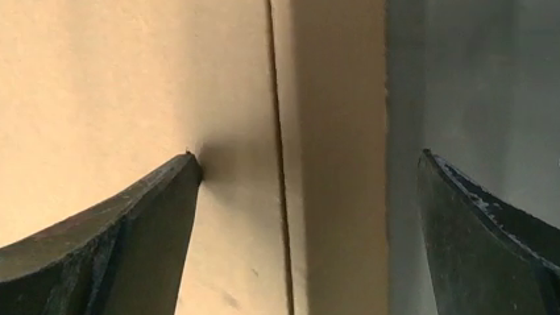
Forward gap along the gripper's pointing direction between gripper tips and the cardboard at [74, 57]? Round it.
Close to 0.04 meters.
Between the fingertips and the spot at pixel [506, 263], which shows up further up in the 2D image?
The fingertips are further up in the 2D image.
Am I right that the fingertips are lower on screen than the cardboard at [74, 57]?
Yes.
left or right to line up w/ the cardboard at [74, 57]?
Should be left.
